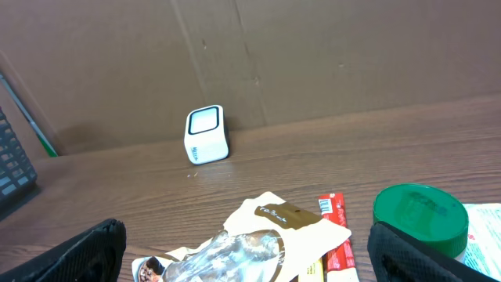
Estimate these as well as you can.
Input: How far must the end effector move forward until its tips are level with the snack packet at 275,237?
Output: 14.3 centimetres
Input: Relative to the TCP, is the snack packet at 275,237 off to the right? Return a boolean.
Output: true
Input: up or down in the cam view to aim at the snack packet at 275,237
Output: down
